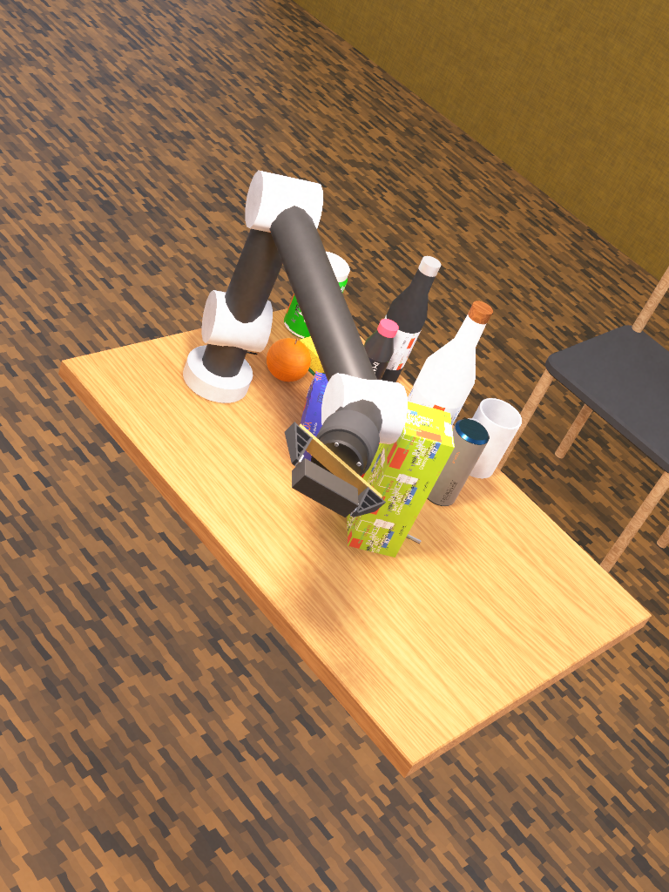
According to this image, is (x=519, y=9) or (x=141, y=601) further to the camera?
(x=519, y=9)

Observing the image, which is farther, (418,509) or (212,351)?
(212,351)

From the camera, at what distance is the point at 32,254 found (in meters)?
3.385

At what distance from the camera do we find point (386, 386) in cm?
151.3

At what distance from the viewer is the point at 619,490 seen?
137.74 inches

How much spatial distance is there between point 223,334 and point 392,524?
14.37 inches

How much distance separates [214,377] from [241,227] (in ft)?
6.981

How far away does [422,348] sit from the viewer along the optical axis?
3702 mm

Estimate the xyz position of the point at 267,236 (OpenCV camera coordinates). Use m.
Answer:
(-0.089, -0.279, 1.653)

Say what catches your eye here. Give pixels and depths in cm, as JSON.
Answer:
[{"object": "bottle", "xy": [410, 315], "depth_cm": 191.3}, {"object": "block", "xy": [325, 488], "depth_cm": 134.4}]

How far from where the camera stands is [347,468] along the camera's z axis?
4.593ft

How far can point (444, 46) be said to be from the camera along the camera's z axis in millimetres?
4949

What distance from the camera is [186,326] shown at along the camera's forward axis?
3.381 m

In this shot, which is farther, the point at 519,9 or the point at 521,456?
the point at 519,9

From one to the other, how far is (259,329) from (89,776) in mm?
972

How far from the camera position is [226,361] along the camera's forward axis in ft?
5.923

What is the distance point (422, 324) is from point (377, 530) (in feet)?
1.327

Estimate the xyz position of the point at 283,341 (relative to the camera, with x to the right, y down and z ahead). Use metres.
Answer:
(-0.078, -0.159, 1.899)
